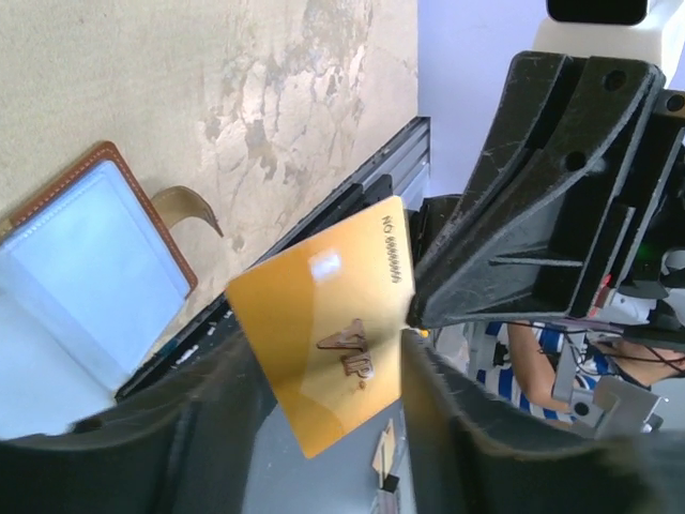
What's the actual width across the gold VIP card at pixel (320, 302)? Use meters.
approximately 0.050 m
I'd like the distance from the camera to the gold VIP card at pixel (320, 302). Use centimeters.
approximately 12.7 cm
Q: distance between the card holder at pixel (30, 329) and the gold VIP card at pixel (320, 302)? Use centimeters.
approximately 13.7 cm
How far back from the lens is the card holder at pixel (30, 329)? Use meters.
approximately 0.185 m
